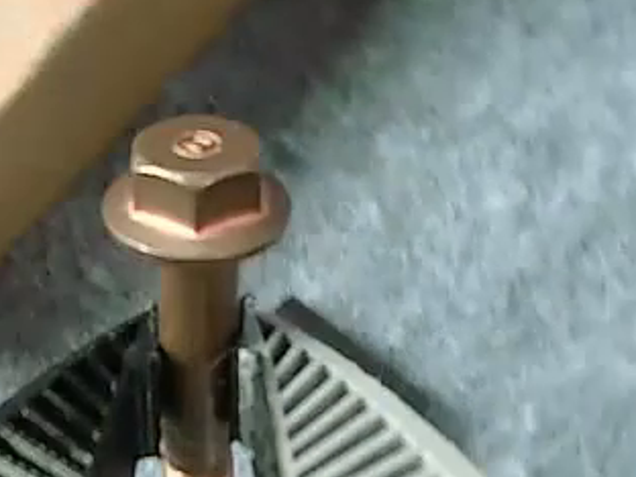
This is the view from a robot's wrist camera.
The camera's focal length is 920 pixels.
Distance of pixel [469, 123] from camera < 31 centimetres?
Yes.
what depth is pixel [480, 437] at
Approx. 19.1 centimetres.
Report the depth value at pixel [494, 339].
Approx. 19.1 centimetres.
